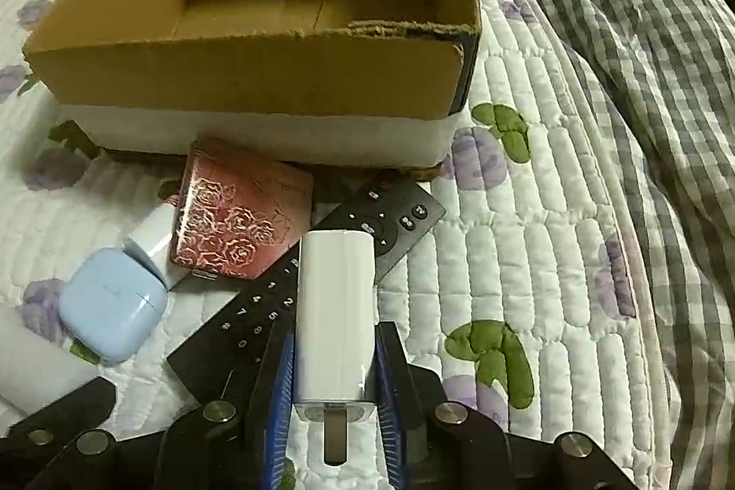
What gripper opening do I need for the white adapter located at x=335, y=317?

0.8 inches

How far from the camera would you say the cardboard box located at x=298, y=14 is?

11.2 inches

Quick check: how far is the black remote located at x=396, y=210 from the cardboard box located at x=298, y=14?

7.1 inches

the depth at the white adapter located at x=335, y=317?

4.2 inches

